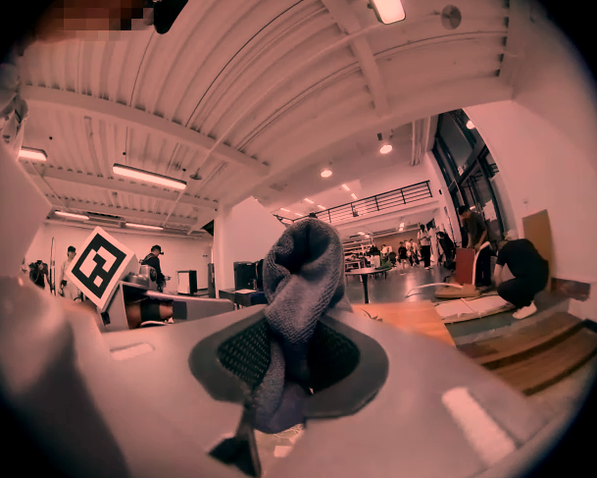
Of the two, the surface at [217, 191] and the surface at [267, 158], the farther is the surface at [217, 191].
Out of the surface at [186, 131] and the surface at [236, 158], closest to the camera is the surface at [186, 131].
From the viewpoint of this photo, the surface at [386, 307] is 4.0 feet away.
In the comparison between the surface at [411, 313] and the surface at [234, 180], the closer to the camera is the surface at [411, 313].
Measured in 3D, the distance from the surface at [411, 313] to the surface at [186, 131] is 9.7 feet.
